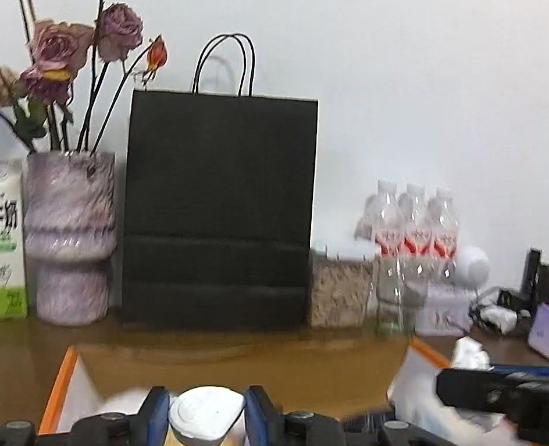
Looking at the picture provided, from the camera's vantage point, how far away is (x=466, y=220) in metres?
0.783

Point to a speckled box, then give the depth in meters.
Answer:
[343, 288], 0.625 meters

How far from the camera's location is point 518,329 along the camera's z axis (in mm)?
684

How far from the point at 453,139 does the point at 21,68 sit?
751mm

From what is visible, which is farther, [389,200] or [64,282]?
[389,200]

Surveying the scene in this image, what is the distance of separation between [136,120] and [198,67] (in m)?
0.153

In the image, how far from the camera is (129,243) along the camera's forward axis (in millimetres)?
546

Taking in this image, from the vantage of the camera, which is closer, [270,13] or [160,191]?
[160,191]

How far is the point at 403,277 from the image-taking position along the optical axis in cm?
65.6

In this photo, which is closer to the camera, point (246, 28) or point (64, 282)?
point (64, 282)

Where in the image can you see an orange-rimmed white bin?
(58, 389)

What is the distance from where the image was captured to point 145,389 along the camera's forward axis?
34.0 cm

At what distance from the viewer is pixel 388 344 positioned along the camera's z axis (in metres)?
0.409

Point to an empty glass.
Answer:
(395,296)

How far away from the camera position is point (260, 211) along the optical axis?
578 millimetres

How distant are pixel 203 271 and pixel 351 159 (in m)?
0.317

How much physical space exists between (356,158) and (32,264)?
537 mm

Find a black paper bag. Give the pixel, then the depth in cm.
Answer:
[221, 209], 56.9 cm

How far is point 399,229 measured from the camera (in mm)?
708

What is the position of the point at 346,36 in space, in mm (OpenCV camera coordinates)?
(130, -317, 686)

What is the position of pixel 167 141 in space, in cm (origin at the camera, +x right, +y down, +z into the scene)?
(-13.5, -10.8, 54.8)
